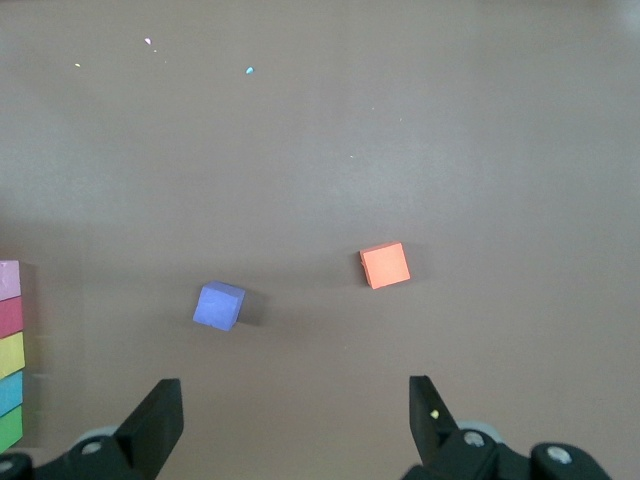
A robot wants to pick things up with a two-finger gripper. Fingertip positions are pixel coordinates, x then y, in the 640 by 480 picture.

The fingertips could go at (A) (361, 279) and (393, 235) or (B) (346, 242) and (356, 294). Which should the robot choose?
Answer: A

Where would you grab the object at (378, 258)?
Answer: [[358, 270], [407, 256]]

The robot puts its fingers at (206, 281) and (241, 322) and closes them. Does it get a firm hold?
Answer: Yes

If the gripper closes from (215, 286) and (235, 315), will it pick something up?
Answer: No

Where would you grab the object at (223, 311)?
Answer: [[198, 297], [245, 311]]

